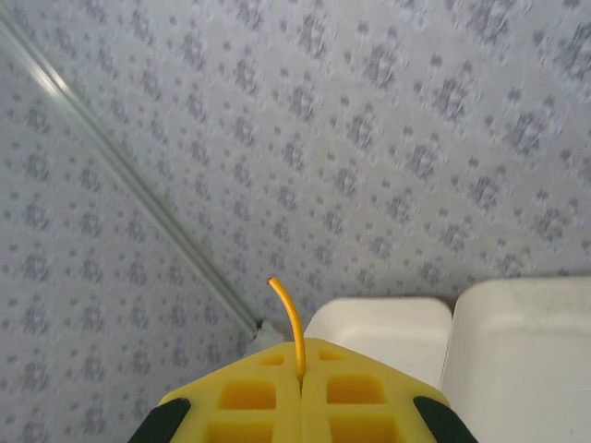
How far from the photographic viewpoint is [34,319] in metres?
0.583

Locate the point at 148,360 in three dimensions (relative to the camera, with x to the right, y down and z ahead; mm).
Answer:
(-295, 275, 712)

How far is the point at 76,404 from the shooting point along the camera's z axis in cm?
60.6

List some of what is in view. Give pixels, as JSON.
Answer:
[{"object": "orange cable", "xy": [295, 325]}]

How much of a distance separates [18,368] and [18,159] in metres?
0.340

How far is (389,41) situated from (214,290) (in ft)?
2.157

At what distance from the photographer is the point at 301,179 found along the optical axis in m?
0.567

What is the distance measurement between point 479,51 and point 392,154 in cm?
15.2

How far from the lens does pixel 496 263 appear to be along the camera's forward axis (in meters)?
0.511

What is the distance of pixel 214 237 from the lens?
77.4 centimetres

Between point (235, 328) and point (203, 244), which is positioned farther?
point (235, 328)

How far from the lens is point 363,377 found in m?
0.071

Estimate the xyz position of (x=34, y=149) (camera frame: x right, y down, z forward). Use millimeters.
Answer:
(-458, -127, 623)

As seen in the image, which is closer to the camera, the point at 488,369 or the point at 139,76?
the point at 488,369

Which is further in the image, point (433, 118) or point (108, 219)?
point (108, 219)

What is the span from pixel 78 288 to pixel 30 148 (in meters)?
0.258

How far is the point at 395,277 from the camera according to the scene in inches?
24.19

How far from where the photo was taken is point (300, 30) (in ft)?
1.386
